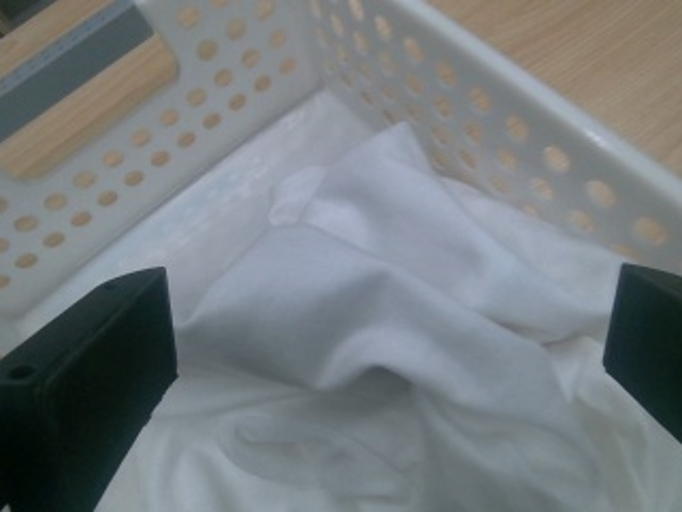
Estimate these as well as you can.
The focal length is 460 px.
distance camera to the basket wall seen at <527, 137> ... 133 millimeters
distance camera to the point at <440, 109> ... 162 millimeters
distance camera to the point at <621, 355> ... 87 millimeters
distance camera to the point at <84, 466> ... 65 millimeters
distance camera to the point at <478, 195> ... 167 millimeters
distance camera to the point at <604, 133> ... 114 millimeters
